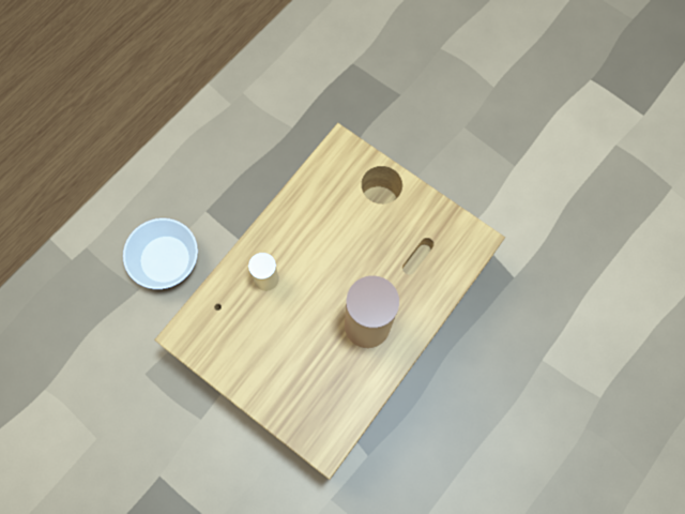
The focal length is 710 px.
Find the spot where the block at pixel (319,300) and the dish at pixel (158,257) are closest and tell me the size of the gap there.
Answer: 2.3 cm.
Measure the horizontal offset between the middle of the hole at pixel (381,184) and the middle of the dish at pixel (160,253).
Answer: 16.0 cm.
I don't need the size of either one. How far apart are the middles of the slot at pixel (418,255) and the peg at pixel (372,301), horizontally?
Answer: 5.8 cm.
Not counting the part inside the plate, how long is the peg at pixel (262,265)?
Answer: 3.0 cm.
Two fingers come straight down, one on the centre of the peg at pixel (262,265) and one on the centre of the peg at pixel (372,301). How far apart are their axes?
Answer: 7.2 cm.
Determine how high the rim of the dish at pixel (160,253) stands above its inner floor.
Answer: 1.4 cm.
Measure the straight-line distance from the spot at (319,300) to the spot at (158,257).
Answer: 13.5 cm.
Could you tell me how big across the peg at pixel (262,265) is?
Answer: 1.6 cm.
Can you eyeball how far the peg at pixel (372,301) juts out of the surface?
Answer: 6.4 cm.
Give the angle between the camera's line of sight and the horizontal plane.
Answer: 72 degrees.
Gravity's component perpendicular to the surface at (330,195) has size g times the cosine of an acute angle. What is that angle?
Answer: 0 degrees.
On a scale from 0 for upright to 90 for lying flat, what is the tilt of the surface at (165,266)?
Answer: 90 degrees.
